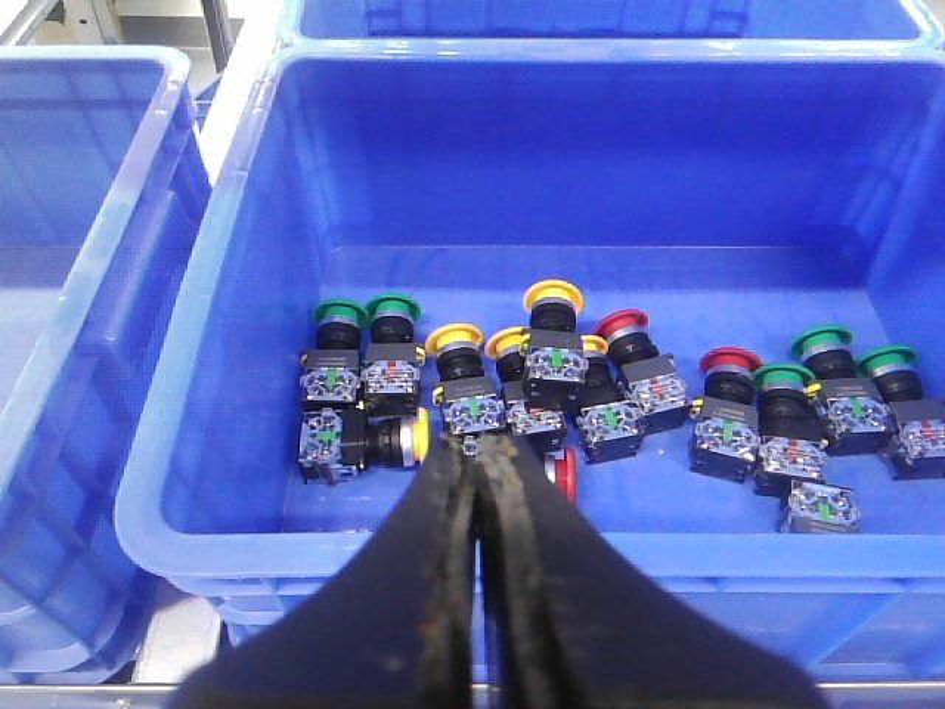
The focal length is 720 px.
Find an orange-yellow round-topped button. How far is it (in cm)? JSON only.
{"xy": [547, 288], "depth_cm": 46.1}
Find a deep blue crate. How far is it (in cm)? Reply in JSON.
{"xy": [681, 22], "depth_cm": 73.6}
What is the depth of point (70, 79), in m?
0.446
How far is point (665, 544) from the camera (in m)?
0.246
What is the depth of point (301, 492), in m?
0.423
